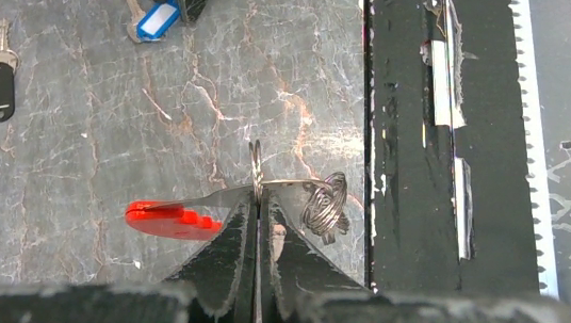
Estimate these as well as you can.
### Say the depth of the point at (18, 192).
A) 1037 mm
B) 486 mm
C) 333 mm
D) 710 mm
C

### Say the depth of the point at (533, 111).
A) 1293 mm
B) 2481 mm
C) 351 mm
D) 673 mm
C

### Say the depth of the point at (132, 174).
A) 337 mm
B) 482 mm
A

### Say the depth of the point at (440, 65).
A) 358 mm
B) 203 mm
A

